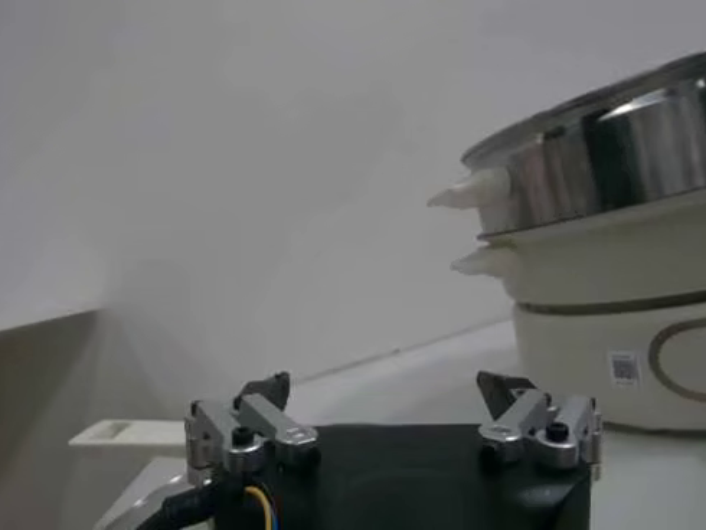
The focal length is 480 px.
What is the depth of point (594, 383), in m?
0.33
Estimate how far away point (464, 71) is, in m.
0.72
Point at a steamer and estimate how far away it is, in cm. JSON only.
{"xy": [659, 146], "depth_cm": 27.0}
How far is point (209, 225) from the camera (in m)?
0.71
